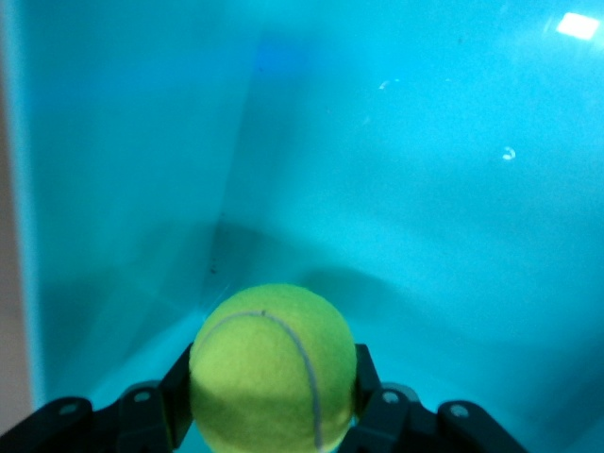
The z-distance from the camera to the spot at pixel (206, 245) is 18.7 cm.
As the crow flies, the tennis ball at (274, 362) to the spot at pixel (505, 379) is 14.3 cm.
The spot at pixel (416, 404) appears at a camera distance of 11.7 cm.
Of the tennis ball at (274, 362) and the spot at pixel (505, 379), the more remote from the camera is the spot at pixel (505, 379).
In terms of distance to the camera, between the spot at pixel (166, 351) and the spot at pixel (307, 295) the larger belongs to the spot at pixel (166, 351).
